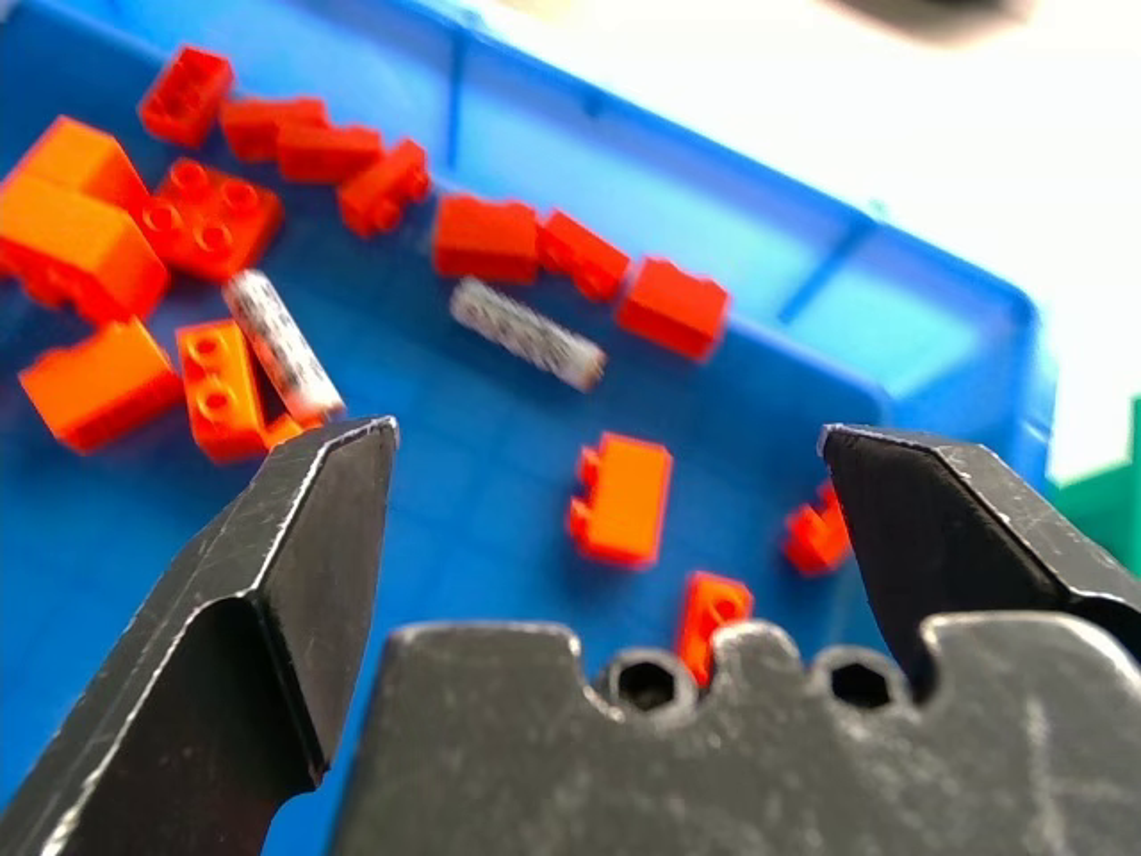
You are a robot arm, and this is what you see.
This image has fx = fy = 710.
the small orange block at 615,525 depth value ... 19 cm
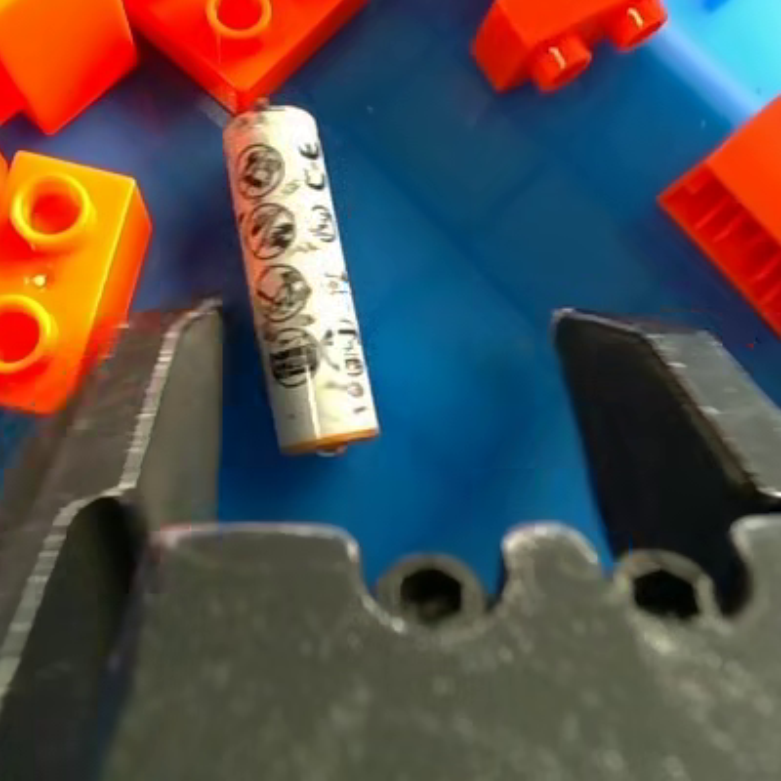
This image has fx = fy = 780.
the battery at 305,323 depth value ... 10 cm
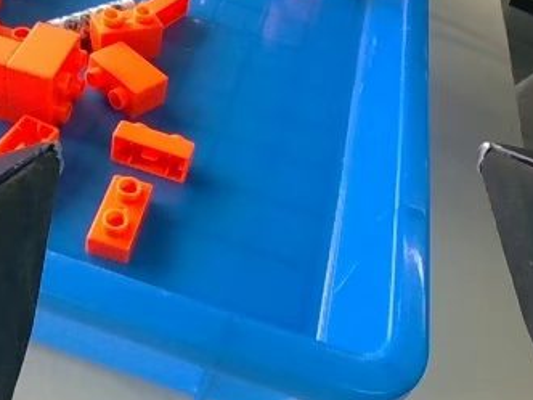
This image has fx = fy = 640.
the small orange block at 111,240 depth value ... 21 cm
